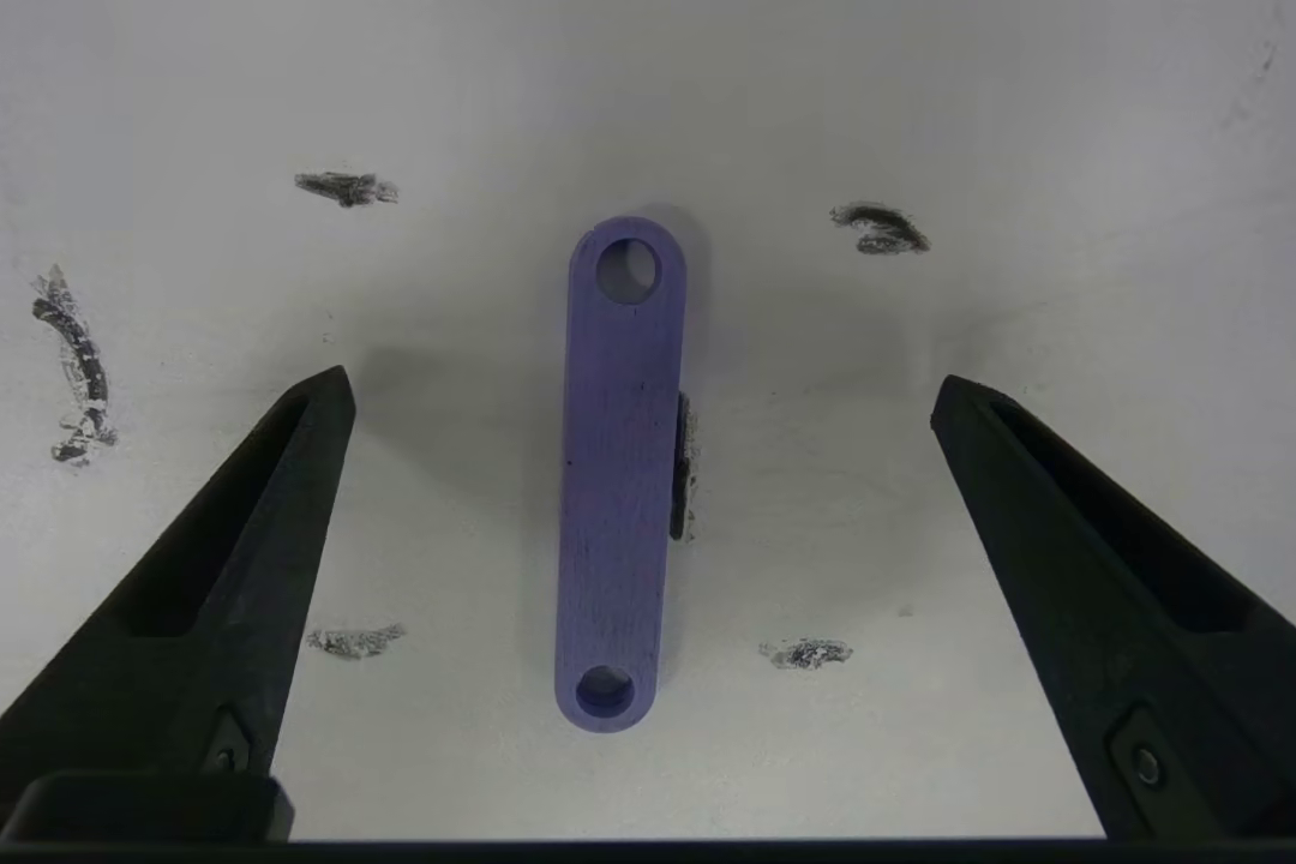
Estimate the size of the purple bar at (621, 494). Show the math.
True span ≈ 8.7 cm
Opposite edges: (613, 730), (632, 216)
Span in the image = √((632 − 613)² + (730 − 216)²) = 514 px
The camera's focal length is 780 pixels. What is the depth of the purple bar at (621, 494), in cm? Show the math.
Depth = focal length × true span ÷ span in the image = 780 × 8.7 ÷ 514 = 13.2 cm
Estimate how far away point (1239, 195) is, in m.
0.126
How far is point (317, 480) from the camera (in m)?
0.106
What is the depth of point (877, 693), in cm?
14.5
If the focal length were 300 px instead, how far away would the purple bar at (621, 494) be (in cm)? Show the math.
Depth = focal length × true span ÷ span in the image = 300 × 8.7 ÷ 514 = 5.1 cm
